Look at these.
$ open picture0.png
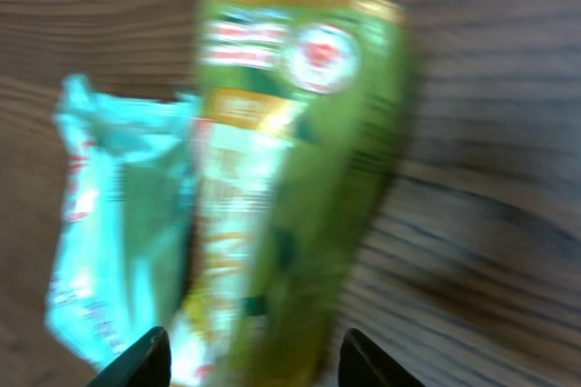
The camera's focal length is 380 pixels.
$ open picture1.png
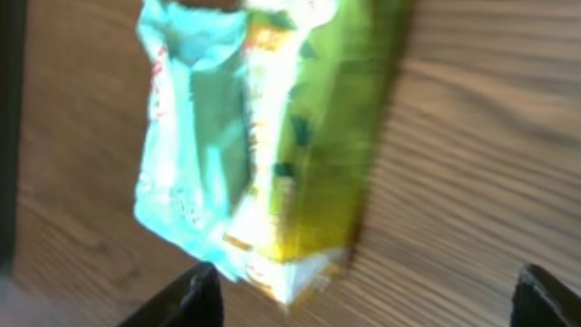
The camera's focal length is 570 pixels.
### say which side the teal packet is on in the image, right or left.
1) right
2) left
2

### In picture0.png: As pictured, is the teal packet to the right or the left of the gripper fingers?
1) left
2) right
1

